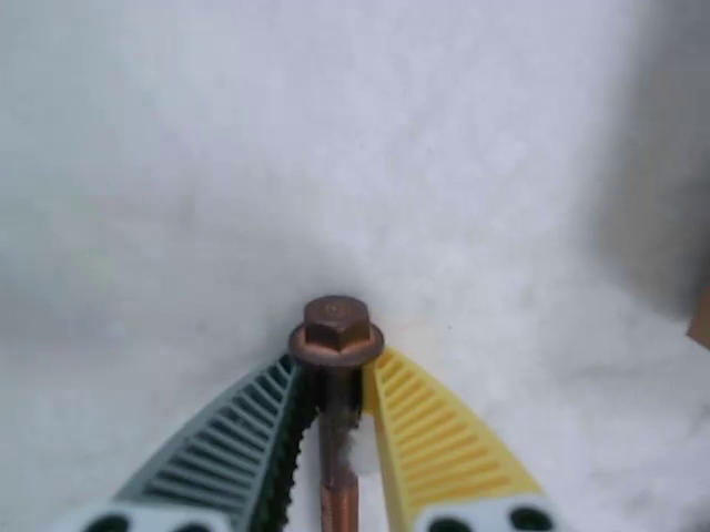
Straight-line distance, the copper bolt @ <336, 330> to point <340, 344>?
approximately 0.3 cm
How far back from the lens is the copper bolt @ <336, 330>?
approximately 11.0 cm
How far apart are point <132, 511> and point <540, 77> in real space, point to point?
approximately 11.3 cm
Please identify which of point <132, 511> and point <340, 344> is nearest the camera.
point <132, 511>
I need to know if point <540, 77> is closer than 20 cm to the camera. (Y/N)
Y
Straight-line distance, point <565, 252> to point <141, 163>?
approximately 10.2 cm
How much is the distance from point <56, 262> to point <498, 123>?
approximately 11.0 cm
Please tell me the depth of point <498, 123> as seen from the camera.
approximately 11.3 cm
